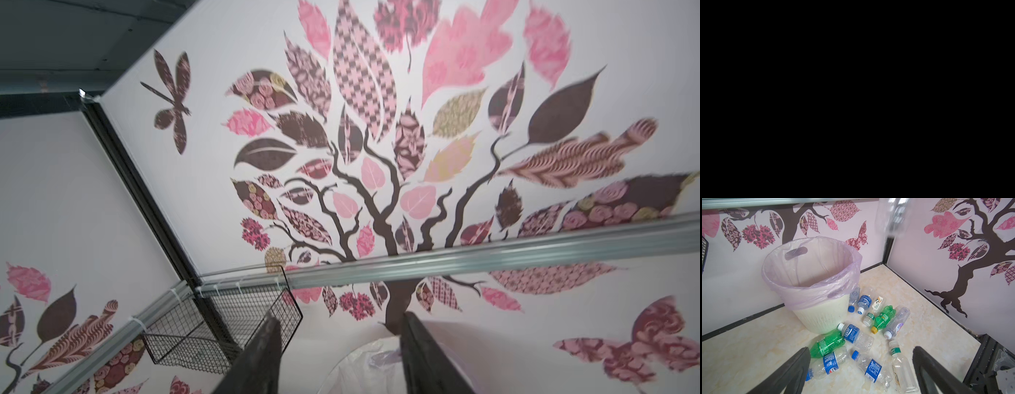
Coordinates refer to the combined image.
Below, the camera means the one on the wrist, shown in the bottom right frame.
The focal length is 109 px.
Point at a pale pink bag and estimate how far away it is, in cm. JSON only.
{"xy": [812, 266], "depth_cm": 48.6}
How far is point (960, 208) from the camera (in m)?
0.477
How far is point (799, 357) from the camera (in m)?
0.082
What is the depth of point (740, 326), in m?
0.482
